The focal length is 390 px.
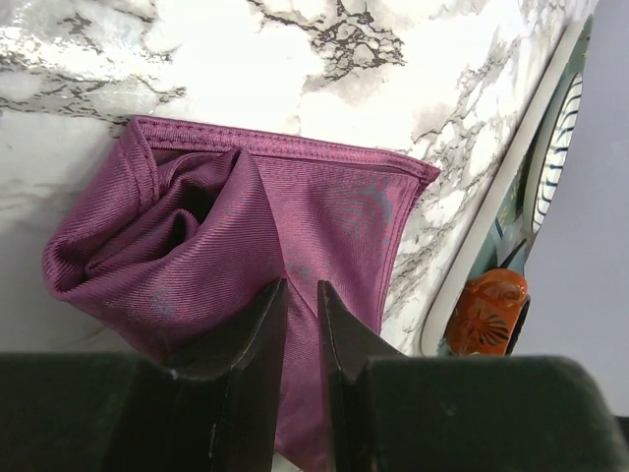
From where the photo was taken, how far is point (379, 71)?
170mm

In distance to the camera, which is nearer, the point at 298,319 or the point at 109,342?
the point at 109,342

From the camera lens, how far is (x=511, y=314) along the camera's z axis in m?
0.315

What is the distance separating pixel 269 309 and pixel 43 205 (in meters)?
0.060

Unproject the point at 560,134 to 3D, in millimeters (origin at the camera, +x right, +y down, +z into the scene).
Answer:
(345, -151, 540)

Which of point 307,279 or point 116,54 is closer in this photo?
point 116,54

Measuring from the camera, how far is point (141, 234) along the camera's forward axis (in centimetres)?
10.1

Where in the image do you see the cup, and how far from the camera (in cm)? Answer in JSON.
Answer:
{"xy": [486, 310], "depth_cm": 32.4}

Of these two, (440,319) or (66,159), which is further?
(440,319)

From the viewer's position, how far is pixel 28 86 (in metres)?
0.076

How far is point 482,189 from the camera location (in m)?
0.353

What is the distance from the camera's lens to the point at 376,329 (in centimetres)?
24.2

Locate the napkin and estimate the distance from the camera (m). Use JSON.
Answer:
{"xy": [217, 226], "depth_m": 0.108}

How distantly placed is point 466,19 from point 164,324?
0.765 ft

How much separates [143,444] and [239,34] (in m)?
0.107

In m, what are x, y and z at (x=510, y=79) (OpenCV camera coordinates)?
(0.165, -0.138, 0.325)

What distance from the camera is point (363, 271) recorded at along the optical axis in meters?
0.207

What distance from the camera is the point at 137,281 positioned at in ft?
0.304

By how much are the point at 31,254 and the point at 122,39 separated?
0.052 metres
